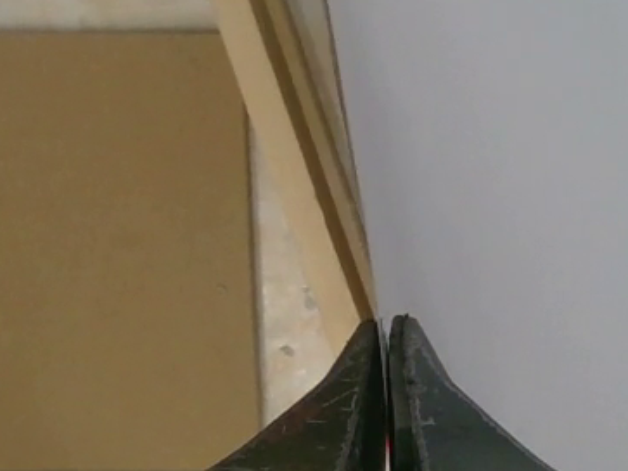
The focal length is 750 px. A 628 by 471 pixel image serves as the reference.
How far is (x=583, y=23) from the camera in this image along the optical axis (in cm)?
24.3

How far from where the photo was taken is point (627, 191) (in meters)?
0.25

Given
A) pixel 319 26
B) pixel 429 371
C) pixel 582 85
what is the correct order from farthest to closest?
pixel 319 26 → pixel 582 85 → pixel 429 371

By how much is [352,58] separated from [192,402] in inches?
6.42

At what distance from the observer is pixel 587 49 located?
0.24 m

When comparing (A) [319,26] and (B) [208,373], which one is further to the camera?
(B) [208,373]

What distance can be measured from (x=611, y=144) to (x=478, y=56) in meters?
0.06

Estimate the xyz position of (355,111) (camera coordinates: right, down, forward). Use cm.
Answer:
(1.6, -4.6, 27.7)

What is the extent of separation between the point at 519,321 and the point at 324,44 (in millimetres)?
126

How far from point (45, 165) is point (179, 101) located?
6.7 centimetres

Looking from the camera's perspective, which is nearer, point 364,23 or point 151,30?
point 364,23

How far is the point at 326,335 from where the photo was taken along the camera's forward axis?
11.84 inches

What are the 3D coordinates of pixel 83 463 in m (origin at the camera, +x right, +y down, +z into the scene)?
(-0.104, 0.104, 0.359)

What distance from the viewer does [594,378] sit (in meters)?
0.27

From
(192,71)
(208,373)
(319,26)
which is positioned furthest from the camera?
(208,373)

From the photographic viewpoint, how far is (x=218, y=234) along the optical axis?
1.008 ft

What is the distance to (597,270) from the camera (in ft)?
0.86

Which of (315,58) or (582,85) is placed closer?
(582,85)

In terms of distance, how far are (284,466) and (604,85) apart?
21.1cm

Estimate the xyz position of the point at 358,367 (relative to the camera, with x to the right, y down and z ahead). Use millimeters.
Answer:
(7, 20, 113)

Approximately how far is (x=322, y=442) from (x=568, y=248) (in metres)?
0.20

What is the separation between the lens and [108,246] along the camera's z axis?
1.064 feet

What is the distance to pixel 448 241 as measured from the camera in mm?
278
